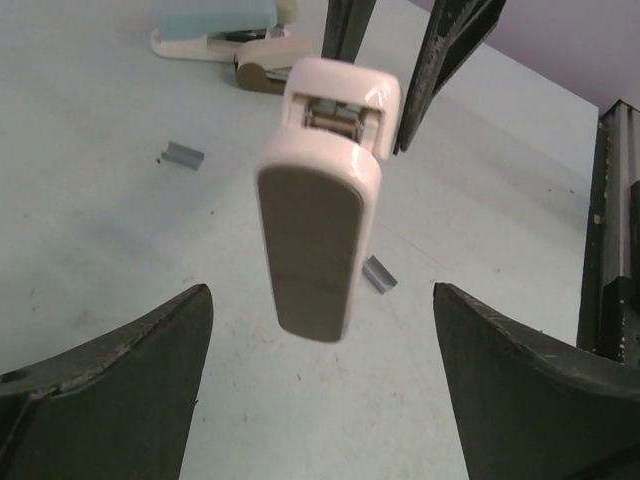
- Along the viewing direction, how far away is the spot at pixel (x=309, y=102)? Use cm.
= 10.3
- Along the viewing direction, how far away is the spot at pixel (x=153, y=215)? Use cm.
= 27.0
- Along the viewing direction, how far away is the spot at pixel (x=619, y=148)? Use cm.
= 52.3
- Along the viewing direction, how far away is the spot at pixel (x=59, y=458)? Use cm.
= 6.5
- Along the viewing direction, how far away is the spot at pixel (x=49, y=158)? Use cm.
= 27.3
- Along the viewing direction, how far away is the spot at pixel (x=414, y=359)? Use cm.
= 26.1
